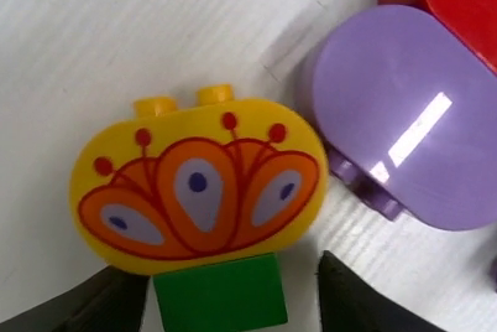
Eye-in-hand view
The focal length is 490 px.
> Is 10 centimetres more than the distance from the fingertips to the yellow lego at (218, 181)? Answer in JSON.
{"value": true}
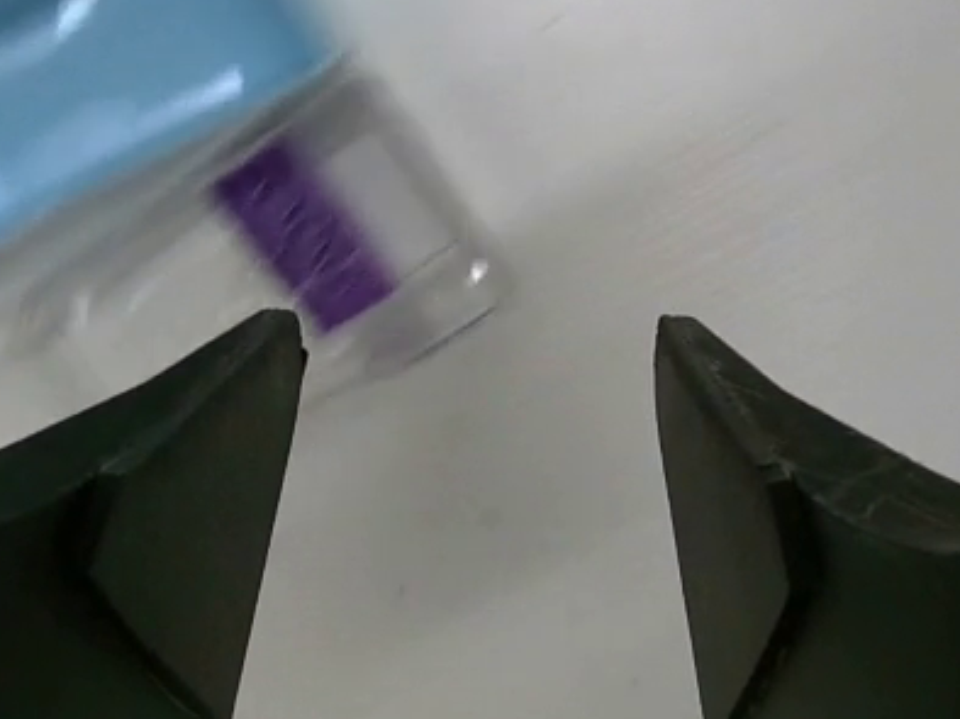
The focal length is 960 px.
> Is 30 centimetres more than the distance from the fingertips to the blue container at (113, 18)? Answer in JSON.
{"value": true}
